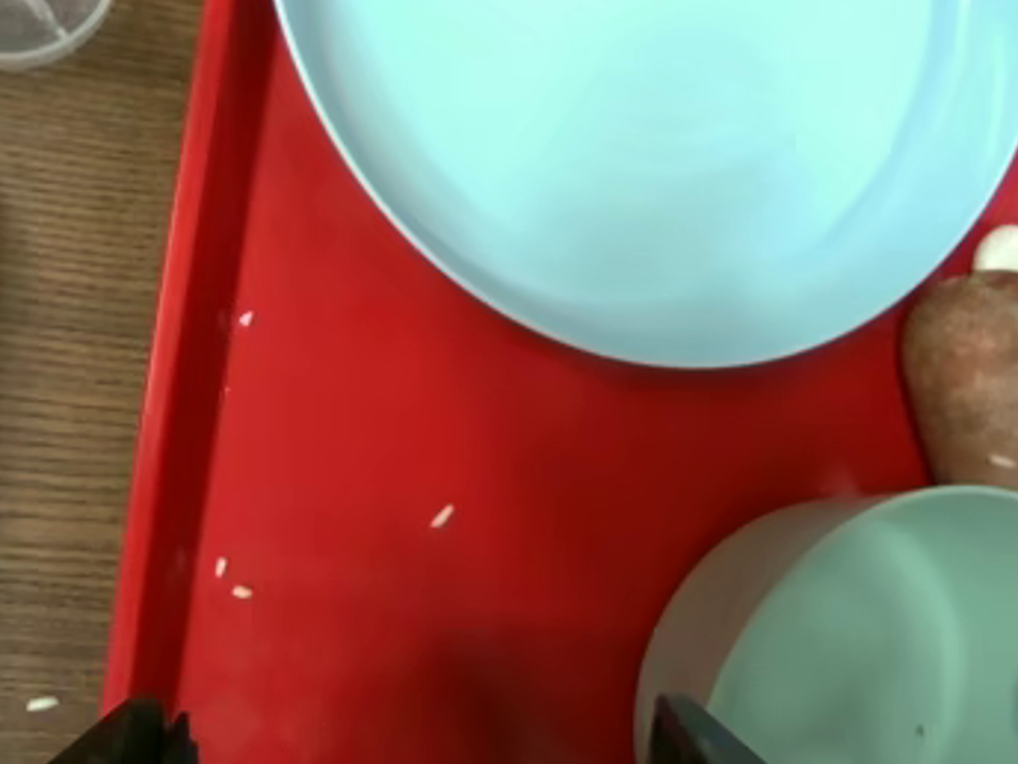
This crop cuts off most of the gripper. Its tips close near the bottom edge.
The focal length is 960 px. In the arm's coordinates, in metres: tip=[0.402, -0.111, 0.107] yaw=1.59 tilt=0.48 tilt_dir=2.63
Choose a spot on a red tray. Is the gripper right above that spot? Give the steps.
Red tray: at (412, 670)
Where the gripper would land: (277, 539)
Gap right in the picture ≈ 0.030 m
Gap up in the picture ≈ -0.032 m
Picture right, in the arm's axes = (cos(yaw), sin(yaw)) = (cos(1.59), sin(1.59)) = (-0.019, 1.000)
Picture up, in the arm's axes = (-sin(yaw), cos(yaw)) = (-1.000, -0.019)
Move = gap right · picture right + gap up · picture up = 0.030 · (-0.019, 1.000) + (-0.032) · (-1.000, -0.019) = (0.031, 0.031) m
New position = tip + move = (0.402, -0.111) + (0.031, 0.031) = (0.433, -0.080) m
Length of the move = √(0.031² + 0.031²) = 0.044 m
Lined up (within 0.02 m)? 0.044 ≥ 0.02, so no
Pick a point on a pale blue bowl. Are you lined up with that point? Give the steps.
Pale blue bowl: at (676, 75)
Where the gripper would land: (277, 539)
Gap right in the picture ≈ 0.090 m
Gap up in the picture ≈ 0.103 m
Picture right, in the arm's axes = (cos(yaw), sin(yaw)) = (cos(1.59), sin(1.59)) = (-0.019, 1.000)
Picture up, in the arm's axes = (-sin(yaw), cos(yaw)) = (-1.000, -0.019)
Move = gap right · picture right + gap up · picture up = 0.090 · (-0.019, 1.000) + 0.103 · (-1.000, -0.019) = (-0.105, 0.088) m
New position = tip + move = (0.402, -0.111) + (-0.105, 0.088) = (0.297, -0.023) m
Length of the move = √((-0.105)² + 0.088²) = 0.137 m
Lined up (within 0.02 m)? 0.137 ≥ 0.02, so no
